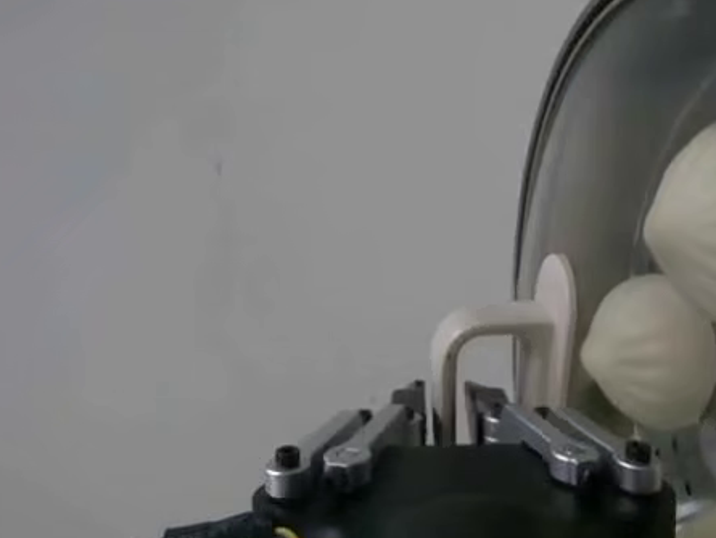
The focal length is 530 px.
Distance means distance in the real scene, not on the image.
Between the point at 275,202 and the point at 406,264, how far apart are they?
13.8 centimetres

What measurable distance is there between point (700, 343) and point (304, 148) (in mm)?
375

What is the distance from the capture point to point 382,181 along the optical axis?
1.659 feet

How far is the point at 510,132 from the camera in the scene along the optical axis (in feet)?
1.579

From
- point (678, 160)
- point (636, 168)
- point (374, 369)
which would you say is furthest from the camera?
point (374, 369)

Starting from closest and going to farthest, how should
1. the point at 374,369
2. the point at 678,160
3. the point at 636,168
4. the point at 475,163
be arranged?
1. the point at 678,160
2. the point at 636,168
3. the point at 475,163
4. the point at 374,369

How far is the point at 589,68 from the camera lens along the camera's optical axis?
0.722ft

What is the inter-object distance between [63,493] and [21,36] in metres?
0.441

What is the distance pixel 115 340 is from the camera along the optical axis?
544 mm

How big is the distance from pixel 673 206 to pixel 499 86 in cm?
33.5

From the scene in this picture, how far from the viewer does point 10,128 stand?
0.523 m

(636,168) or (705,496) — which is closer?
(705,496)

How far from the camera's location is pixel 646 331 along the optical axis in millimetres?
233

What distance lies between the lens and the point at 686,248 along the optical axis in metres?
0.172

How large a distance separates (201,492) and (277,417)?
0.113 meters

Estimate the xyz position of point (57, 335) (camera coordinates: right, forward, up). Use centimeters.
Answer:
(-29.0, 54.6, -6.5)

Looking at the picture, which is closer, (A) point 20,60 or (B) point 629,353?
(B) point 629,353

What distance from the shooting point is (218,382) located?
54.4cm

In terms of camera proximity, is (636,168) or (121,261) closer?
(636,168)

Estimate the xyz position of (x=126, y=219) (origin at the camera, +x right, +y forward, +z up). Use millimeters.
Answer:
(-218, 528, 46)

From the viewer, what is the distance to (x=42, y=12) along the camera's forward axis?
0.508m

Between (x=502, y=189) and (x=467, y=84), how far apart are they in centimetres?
10.1

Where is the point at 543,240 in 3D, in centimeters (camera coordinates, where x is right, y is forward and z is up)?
(10.9, 30.2, 1.7)
